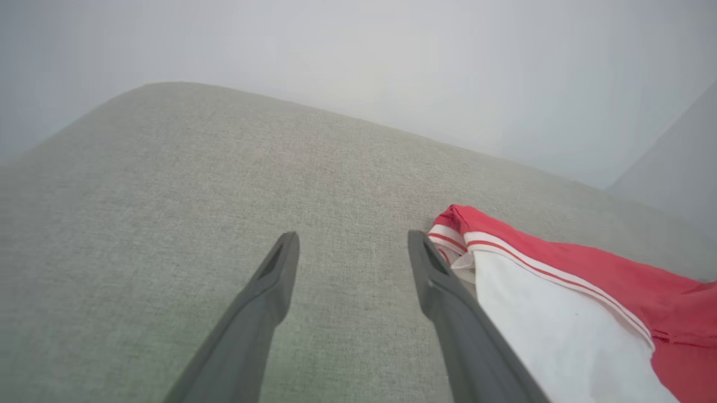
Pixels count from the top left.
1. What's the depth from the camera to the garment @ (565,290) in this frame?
18.8 cm
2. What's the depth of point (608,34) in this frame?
45.9 cm
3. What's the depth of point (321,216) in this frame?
21.8 cm
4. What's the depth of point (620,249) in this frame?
26.5 cm
